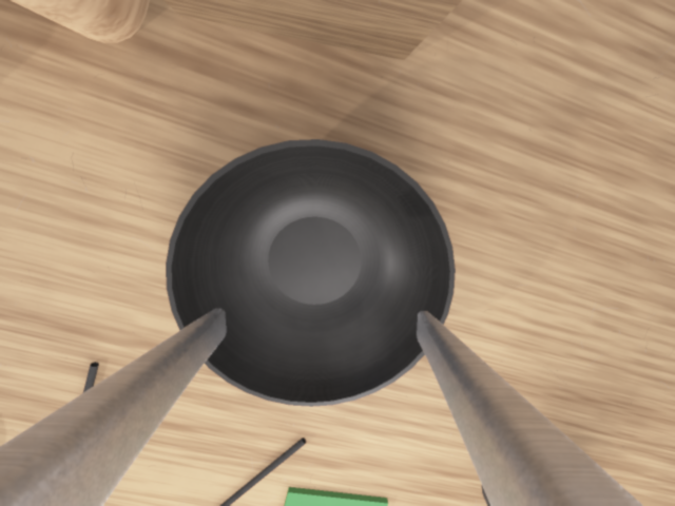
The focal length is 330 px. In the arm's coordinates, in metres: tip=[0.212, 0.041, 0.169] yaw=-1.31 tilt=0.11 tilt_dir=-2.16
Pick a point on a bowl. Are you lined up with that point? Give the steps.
Bowl: at (311, 270)
Going straight down, the gripper lands at: (320, 263)
Error right in the image ≈ -0.005 m
Error up in the image ≈ -0.005 m
Image right, in the arm's axes = (cos(yaw), sin(yaw)) = (cos(-1.31), sin(-1.31)) = (0.258, -0.966)
Image up, in the arm's axes = (-sin(yaw), cos(yaw)) = (0.966, 0.258)
Move = error right * image right + error up * image up = -0.005 * (0.258, -0.966) + (-0.005) * (0.966, 0.258) = (-0.006, 0.004) m
Goal = tip + move = (0.212, 0.041) + (-0.006, 0.004) = (0.206, 0.045) m
Length of the move = sqrt((-0.006)^2 + 0.004^2) = 0.007 m
Lined up (within 0.02 m)? 0.007 < 0.02, so yes
